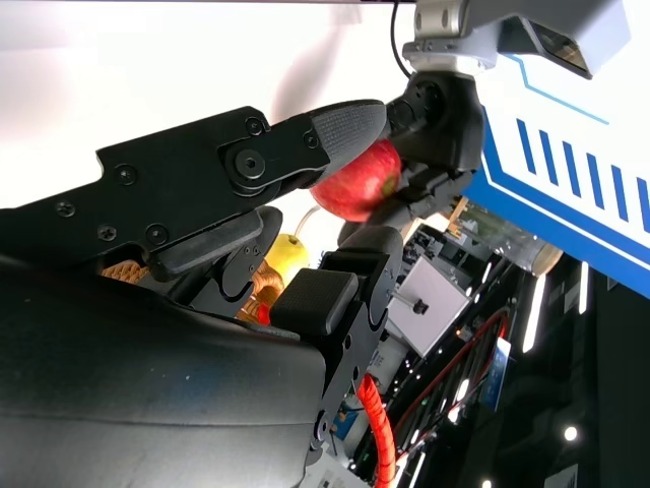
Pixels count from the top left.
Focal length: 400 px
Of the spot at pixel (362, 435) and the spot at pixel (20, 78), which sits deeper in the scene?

spot at pixel (362, 435)

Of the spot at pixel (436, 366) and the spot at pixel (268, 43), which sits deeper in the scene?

spot at pixel (436, 366)

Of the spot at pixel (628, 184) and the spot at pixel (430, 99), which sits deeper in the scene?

spot at pixel (628, 184)

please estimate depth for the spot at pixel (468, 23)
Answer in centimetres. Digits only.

28.7

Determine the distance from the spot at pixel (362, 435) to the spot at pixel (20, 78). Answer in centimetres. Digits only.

551.1

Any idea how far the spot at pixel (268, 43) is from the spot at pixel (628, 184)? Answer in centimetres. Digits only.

106.1

